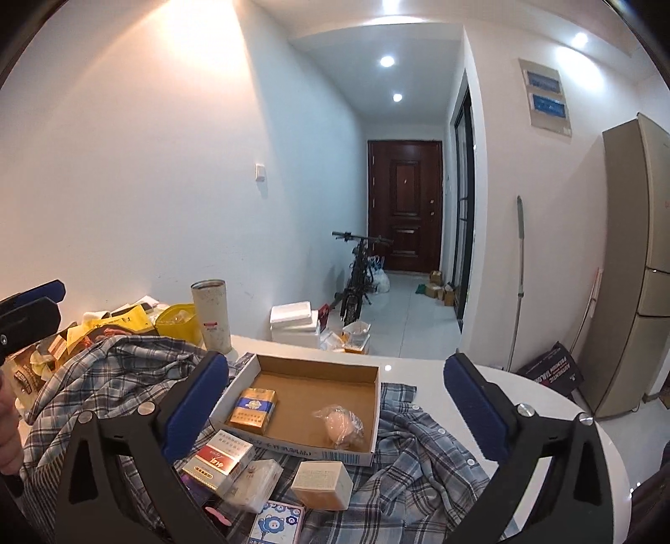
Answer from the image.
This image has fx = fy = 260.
Between the point at (357,450) and the beige cube box at (321,484), the distance is 10.2 cm.
The depth gap between the beige cube box at (321,484) and the farther point at (313,286) is 201.8 cm.
The distance of the point at (436,423) from the point at (193,377) is about 38.4 cm.
